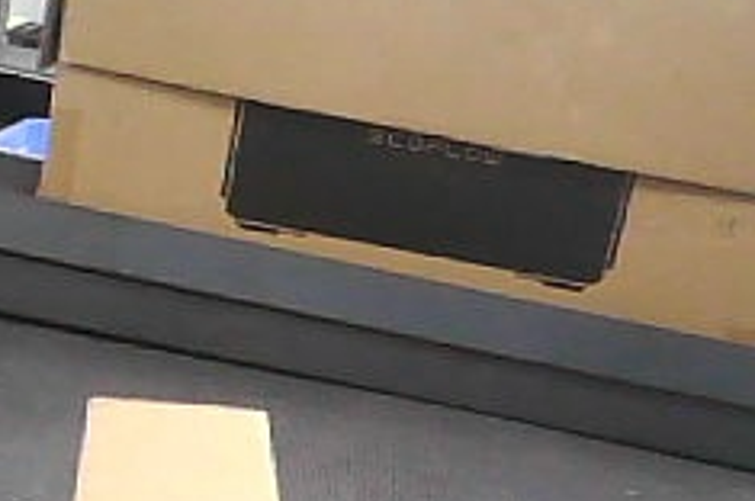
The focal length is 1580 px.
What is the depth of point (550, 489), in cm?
86.6
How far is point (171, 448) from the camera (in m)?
0.44
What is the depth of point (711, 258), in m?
0.96
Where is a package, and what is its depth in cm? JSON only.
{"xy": [547, 110], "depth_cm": 92.9}
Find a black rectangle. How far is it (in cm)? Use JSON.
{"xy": [412, 191], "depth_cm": 95.2}
